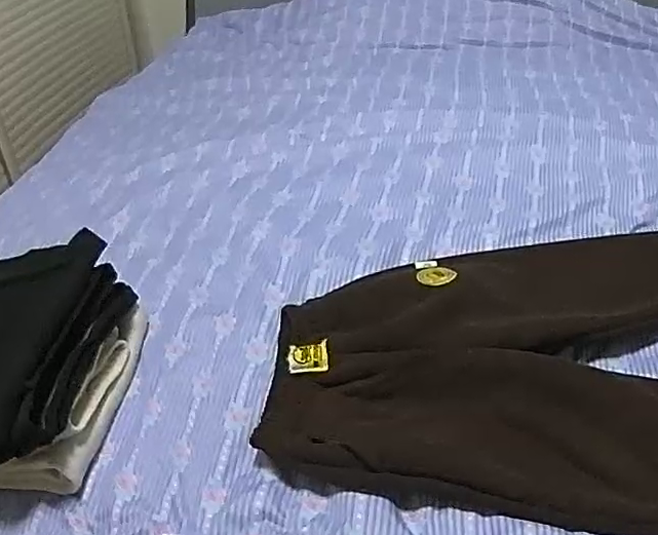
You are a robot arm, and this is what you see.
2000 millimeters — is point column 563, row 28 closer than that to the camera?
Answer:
yes
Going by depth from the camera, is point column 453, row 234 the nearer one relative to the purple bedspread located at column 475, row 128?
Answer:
yes
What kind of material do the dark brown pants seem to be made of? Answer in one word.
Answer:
Fabric
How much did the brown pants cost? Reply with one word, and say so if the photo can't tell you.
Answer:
Unknown
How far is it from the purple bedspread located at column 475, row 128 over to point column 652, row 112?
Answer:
around 365 millimeters
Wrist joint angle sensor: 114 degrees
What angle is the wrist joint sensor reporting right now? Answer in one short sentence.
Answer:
The wrist joint sensor reads 114 degrees.
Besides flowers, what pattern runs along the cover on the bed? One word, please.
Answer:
Stripes
